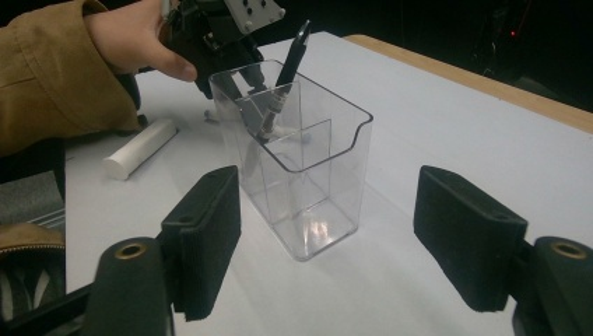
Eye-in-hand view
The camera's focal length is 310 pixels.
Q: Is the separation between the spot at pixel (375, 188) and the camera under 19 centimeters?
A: No.
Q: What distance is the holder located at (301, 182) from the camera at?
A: Looks like 17.3 centimeters.
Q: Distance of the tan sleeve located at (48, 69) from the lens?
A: 28.3 centimeters or so.
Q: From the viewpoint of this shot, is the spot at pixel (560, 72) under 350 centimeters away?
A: Yes.
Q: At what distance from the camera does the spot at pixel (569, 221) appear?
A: Roughly 24.2 centimeters.
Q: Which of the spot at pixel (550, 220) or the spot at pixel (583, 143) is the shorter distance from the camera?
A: The spot at pixel (550, 220).
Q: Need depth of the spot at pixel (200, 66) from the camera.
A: Approximately 28.7 centimeters.
